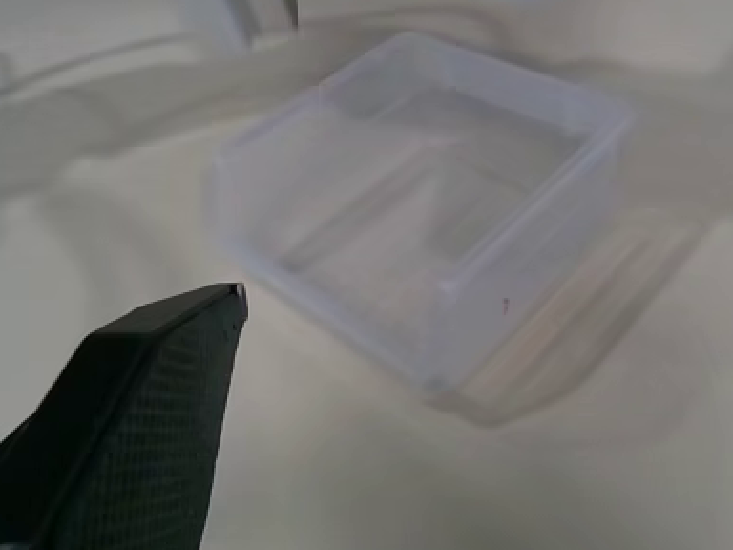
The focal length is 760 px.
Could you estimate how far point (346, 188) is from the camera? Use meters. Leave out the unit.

0.299

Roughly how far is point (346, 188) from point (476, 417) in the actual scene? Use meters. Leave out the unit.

0.119

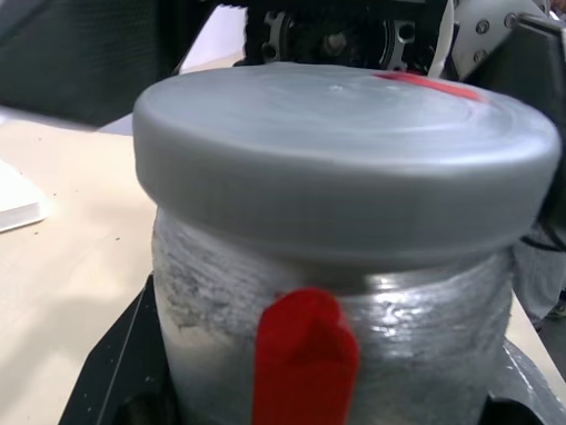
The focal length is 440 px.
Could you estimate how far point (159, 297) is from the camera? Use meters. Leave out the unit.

0.060

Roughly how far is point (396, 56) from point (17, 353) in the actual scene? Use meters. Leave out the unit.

0.255

